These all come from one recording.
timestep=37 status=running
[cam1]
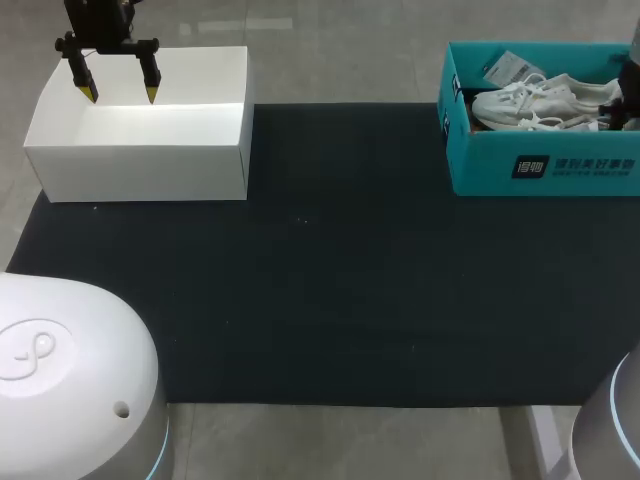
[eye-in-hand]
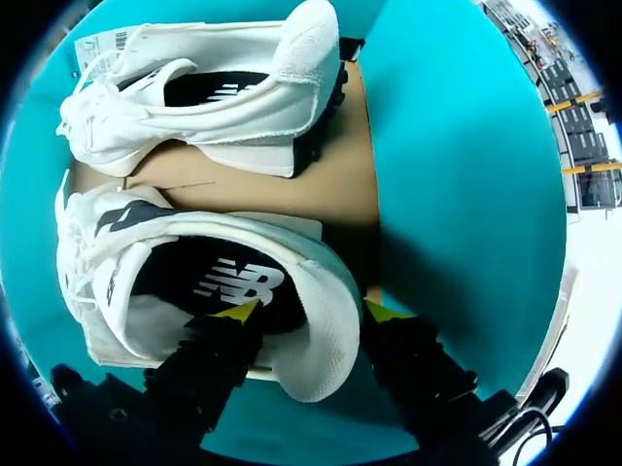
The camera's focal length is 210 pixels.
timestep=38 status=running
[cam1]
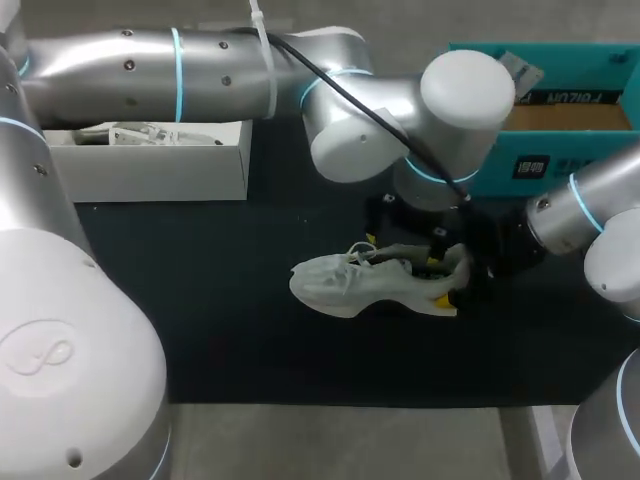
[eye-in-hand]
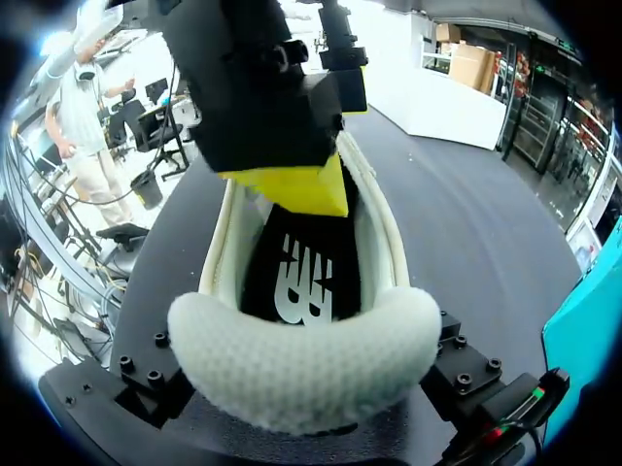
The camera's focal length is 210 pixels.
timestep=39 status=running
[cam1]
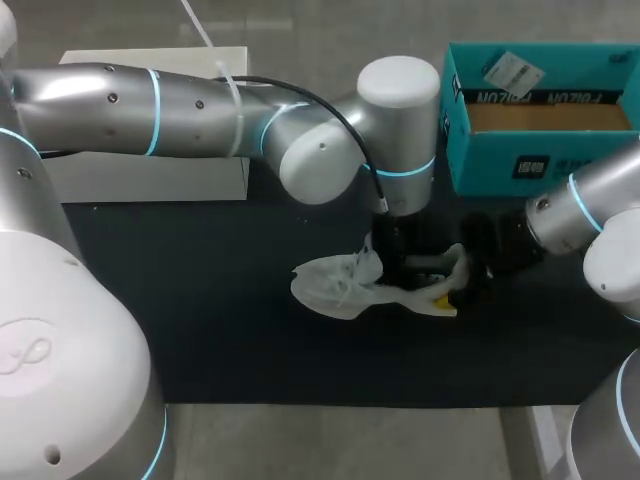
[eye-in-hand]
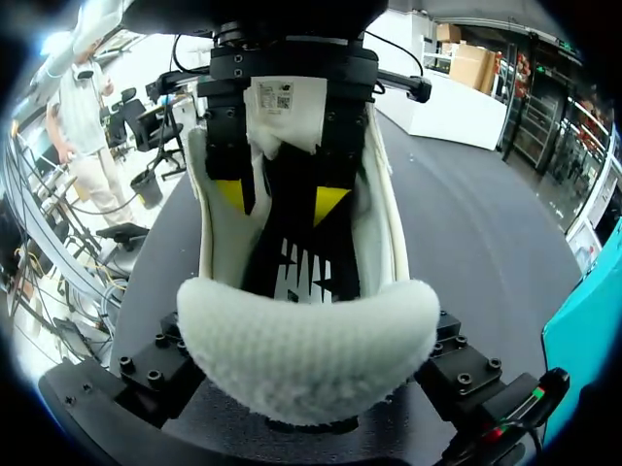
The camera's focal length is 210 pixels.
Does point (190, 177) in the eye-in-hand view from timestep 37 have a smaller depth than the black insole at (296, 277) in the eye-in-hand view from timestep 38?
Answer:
No
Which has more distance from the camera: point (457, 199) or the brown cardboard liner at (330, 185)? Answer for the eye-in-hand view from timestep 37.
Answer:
The brown cardboard liner at (330, 185)
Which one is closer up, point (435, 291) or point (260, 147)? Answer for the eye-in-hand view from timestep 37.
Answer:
Point (435, 291)
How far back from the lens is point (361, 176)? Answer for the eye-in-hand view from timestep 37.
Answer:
6.6 inches
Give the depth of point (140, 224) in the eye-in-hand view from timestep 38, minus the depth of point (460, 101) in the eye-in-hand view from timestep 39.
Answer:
35.4 inches
